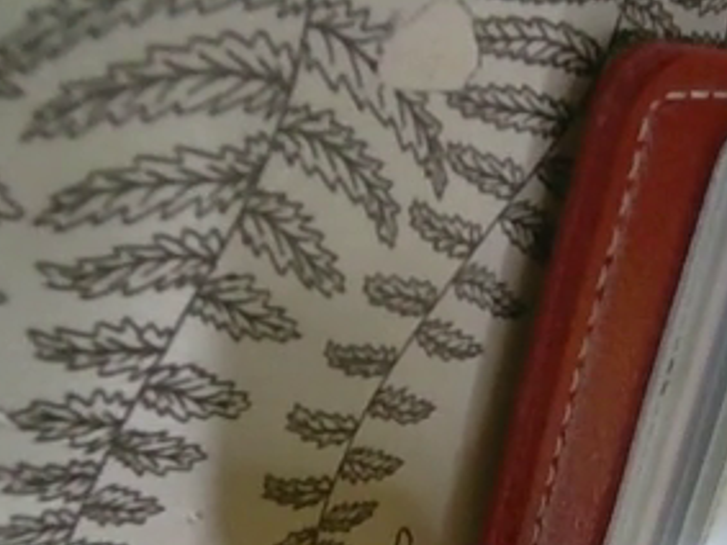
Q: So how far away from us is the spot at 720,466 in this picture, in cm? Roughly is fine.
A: 9 centimetres
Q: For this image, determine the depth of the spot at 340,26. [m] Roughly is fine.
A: 0.06 metres
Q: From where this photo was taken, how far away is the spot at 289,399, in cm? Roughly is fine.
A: 7 centimetres
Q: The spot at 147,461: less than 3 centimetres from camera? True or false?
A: False
